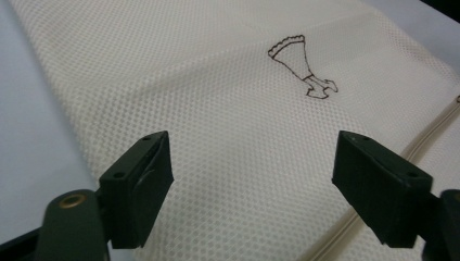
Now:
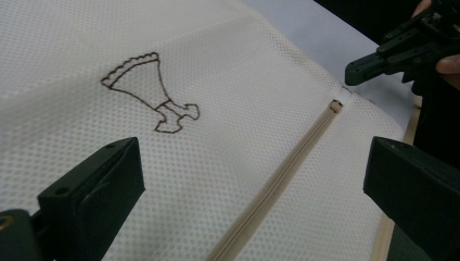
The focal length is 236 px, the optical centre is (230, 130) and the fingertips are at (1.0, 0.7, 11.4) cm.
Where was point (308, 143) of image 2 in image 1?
[437, 128]
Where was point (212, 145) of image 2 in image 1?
[352, 114]
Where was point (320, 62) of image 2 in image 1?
[443, 59]
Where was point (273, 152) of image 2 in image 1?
[405, 129]
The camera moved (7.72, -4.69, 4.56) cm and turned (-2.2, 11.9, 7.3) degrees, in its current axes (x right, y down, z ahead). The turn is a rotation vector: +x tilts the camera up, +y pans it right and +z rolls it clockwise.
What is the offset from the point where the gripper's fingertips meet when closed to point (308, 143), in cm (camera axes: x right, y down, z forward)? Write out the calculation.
Match in image 1: (437, 128)
Lens distortion: small
With the camera's turn undone = (437, 128) rotated by (2.2, -11.9, -7.3) degrees = (361, 100)
Disparity in x = 361 - 308 = 53 px
Pixels from centre = 361 - 230 = 131 px
Depth = (focal length · move right - pixels from centre · move ahead) / disparity = (236 · 7.72 - 131 · 4.56) / 53 = (1821.92 - 597.36) / 53 = 1224.56 / 53 = 23.1 cm
Right of the camera = (x - centre x) · depth / focal length = (308 - 230) · 23.1 / 236 = 7.6 cm
Down from the camera = (y - centre y) · depth / focal length = (143 - 130) · 23.1 / 236 = 1.3 cm
From the fingertips = (right, down, depth) - fingertips = (7.6, 1.3, 23.1) - (1.0, 0.7, 11.4) = (6.6, 0.6, 11.7) cm
Is that point where the fingertips would close? no
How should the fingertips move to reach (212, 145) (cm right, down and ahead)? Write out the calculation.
Match in image 1: (352, 114)
Lens distortion: small
With the camera's turn undone = (352, 114) rotated by (2.2, -11.9, -7.3) degrees = (292, 95)
Disparity in x = 292 - 212 = 80 px
Pixels from centre = 292 - 230 = 62 px
Depth = (focal length · move right - pixels from centre · move ahead) / disparity = (236 · 7.72 - 62 · 4.56) / 80 = (1821.92 - 282.72) / 80 = 1539.2 / 80 = 19.2 cm
Right of the camera = (x - centre x) · depth / focal length = (212 - 230) · 19.2 / 236 = -1.5 cm
Down from the camera = (y - centre y) · depth / focal length = (145 - 130) · 19.2 / 236 = 1.2 cm
From the fingertips = (right, down, depth) - fingertips = (-1.5, 1.2, 19.2) - (1.0, 0.7, 11.4) = (-2.5, 0.5, 7.8) cm
Is that point where the fingertips would close? no
